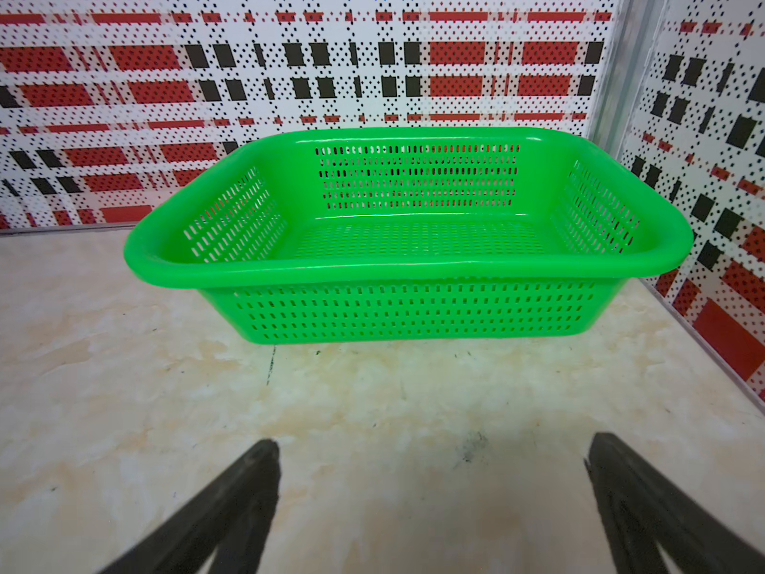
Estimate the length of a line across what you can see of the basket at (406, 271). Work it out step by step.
Actual span: about 37.2 cm
Edge pixels: (126, 242), (689, 225)
Span in the image = sqrt((689 - 126)^2 + (242 - 225)^2) = 563 px
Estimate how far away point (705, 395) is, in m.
0.24
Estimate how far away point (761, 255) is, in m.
0.28
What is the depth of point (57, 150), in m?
0.41
